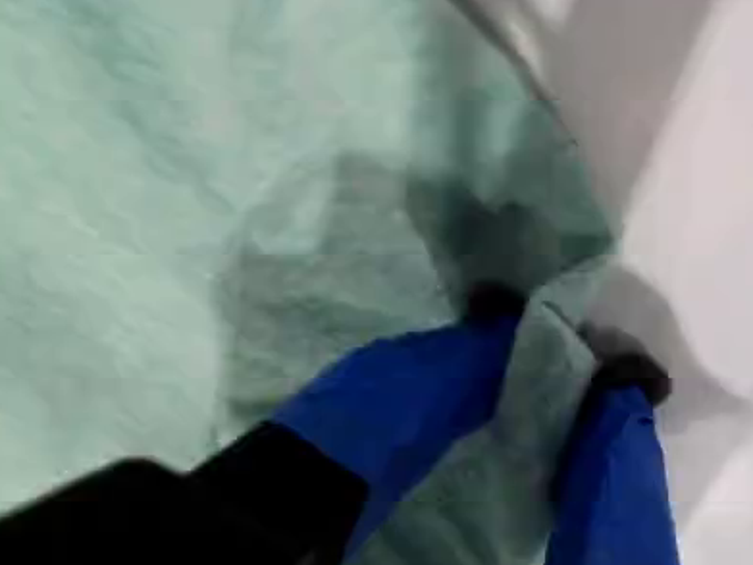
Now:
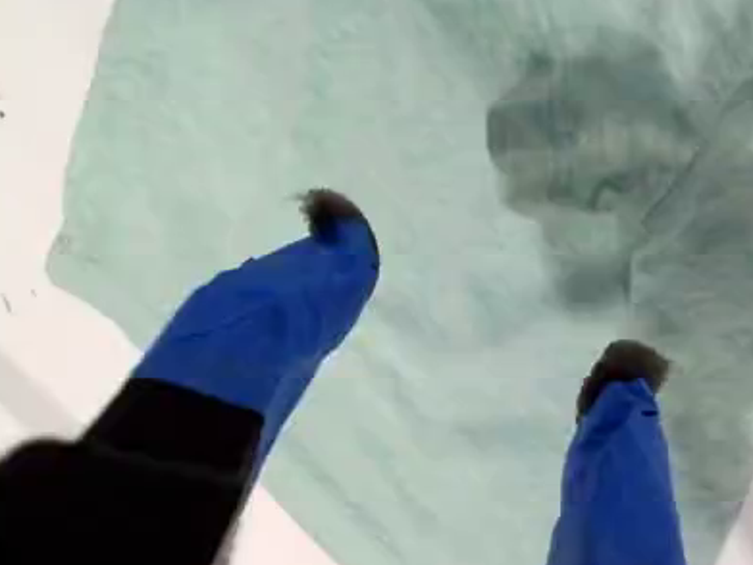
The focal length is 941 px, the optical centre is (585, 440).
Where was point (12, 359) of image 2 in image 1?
out of view
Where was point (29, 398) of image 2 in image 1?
out of view
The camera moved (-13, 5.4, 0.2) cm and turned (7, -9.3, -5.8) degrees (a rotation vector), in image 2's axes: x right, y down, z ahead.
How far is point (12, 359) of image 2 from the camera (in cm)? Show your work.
Match in image 1: out of view, so can't triangulate
Depth by eye ≈ 38.6 cm
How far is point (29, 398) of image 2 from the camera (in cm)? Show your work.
Match in image 1: out of view, so can't triangulate
Depth by eye ≈ 39.3 cm
